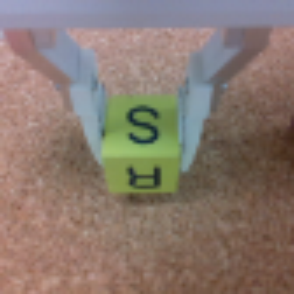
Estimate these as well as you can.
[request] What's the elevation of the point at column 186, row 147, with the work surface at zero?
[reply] 3.0 cm
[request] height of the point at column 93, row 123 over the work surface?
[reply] 4.8 cm
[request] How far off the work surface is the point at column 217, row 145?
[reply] 0.0 cm
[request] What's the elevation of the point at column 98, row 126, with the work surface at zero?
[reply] 4.6 cm
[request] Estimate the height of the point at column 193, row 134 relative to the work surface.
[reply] 3.9 cm
